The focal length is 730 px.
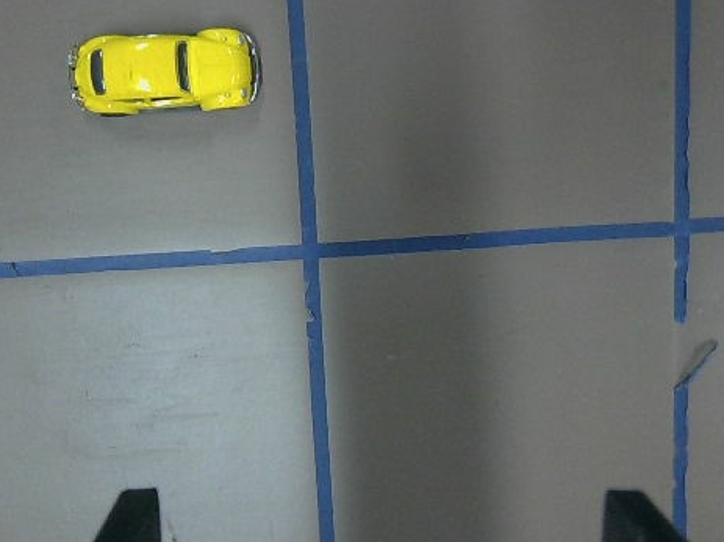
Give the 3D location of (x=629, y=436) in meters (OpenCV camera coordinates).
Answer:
(0.179, 0.111, 0.502)

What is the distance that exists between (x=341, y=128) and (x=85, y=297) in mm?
198

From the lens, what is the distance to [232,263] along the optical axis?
1.523 ft

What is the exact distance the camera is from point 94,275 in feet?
1.505

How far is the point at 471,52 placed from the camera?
0.455 m

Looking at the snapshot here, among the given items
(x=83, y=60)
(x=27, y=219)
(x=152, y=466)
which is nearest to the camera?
(x=83, y=60)

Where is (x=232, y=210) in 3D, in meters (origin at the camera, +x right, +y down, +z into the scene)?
(-0.083, -0.039, 0.460)

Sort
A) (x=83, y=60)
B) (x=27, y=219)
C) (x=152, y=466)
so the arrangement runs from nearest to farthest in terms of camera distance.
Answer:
1. (x=83, y=60)
2. (x=27, y=219)
3. (x=152, y=466)

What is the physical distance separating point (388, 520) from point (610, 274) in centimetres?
22.1

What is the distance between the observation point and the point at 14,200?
44.8 cm

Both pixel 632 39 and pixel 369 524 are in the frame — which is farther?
pixel 369 524

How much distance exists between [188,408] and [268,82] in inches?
8.61

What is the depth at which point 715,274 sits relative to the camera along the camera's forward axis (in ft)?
1.605

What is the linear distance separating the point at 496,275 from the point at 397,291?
0.065 meters

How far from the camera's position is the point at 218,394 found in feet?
1.563

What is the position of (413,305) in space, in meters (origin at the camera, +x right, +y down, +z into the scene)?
(0.033, 0.022, 0.477)

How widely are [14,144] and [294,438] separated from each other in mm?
261

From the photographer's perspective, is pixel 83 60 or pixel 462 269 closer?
pixel 83 60

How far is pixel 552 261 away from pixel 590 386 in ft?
0.291

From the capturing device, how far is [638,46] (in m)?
0.463

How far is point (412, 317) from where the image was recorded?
0.478 m

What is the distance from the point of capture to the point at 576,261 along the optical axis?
18.93 inches
